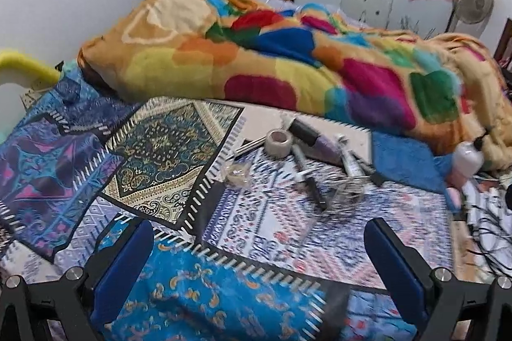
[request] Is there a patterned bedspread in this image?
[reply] Yes
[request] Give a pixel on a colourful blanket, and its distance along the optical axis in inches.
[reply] (299, 63), 19.5 inches
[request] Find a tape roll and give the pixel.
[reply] (278, 143)
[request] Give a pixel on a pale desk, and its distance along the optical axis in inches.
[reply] I can't find the pale desk in this picture.
